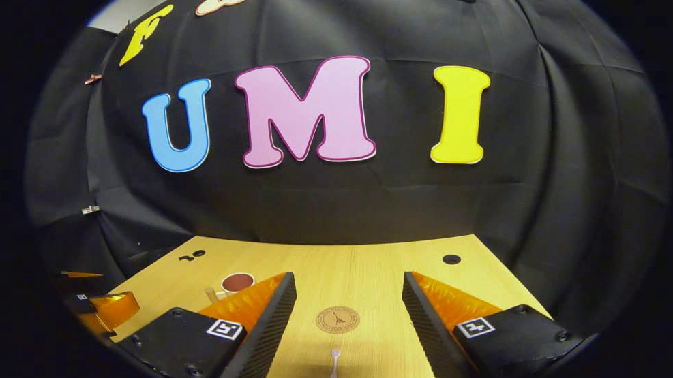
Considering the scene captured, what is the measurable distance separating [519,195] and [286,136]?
0.750m

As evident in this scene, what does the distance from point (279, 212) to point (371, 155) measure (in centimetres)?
33.9

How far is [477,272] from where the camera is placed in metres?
0.435

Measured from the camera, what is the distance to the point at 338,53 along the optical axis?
18.04 inches

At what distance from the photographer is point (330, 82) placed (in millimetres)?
487

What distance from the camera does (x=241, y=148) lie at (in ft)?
1.868

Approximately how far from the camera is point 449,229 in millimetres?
627

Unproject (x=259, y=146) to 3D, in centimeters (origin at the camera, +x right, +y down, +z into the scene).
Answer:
(-21.0, -12.9, 56.0)

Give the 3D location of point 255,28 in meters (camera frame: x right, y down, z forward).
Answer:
(-0.236, -0.515, 0.429)

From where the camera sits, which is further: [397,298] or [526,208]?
[526,208]

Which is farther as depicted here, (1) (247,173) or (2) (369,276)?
(1) (247,173)

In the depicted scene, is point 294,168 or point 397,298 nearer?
point 397,298

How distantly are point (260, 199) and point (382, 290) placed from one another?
45.0 cm

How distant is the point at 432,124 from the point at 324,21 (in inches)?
17.23

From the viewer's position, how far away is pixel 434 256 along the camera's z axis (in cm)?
55.7

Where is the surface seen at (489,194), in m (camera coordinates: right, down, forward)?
(0.474, 0.025, 0.559)

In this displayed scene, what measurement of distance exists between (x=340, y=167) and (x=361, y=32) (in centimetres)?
42.7

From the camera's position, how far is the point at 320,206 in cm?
63.2

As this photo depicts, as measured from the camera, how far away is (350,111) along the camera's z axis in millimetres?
513

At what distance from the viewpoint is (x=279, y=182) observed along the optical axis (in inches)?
23.99

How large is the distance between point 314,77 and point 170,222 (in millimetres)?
834

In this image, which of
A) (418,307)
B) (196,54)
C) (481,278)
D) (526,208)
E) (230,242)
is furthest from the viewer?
(230,242)

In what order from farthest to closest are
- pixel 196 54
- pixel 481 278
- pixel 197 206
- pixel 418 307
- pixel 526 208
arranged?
pixel 197 206 → pixel 526 208 → pixel 196 54 → pixel 481 278 → pixel 418 307
